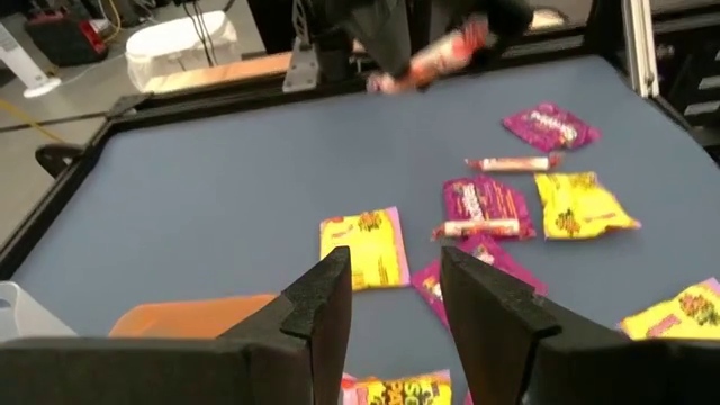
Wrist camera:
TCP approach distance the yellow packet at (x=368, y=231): 8.3 inches
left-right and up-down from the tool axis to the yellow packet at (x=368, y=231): 0.2 inches to the left / 3.2 inches down
